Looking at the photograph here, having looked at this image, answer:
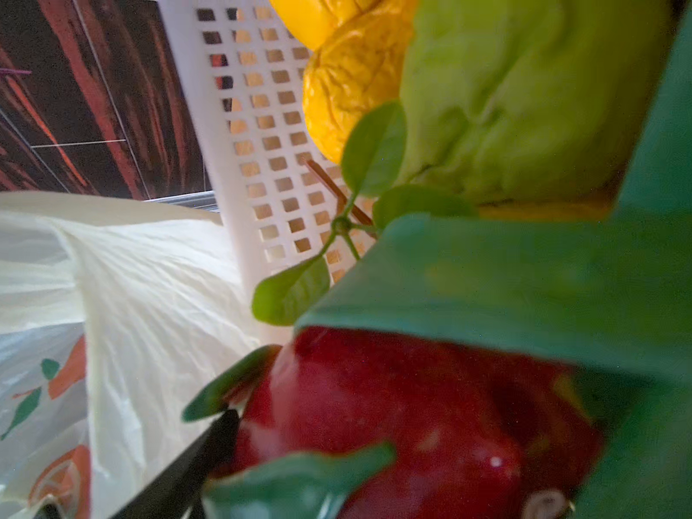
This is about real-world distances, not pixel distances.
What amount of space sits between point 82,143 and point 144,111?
112 millimetres

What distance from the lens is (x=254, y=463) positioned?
63 millimetres

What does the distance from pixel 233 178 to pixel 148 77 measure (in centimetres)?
41.7

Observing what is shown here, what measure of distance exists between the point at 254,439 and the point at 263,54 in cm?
16.4

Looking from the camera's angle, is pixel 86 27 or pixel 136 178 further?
pixel 136 178

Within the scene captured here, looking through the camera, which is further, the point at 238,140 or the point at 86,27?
the point at 86,27

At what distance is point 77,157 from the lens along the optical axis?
0.531 metres

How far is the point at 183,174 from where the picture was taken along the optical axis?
0.670 meters

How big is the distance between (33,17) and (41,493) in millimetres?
418

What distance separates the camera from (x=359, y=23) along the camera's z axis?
105 mm

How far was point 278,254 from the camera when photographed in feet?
0.500

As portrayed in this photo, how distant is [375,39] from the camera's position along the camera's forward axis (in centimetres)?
10.1

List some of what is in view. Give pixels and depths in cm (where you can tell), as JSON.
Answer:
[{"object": "wrinkled yellow-green fruit", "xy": [514, 103]}, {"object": "yellow lemon", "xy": [348, 85], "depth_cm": 10.6}, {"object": "red dragon fruit", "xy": [402, 418]}]

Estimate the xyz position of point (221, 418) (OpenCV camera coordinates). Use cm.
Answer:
(-3.2, 3.9, 8.1)

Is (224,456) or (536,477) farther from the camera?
(224,456)

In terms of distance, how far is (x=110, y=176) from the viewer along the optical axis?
1.969 feet

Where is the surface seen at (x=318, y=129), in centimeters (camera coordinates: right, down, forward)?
(-1.0, -4.9, 11.9)

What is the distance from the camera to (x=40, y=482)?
197 mm
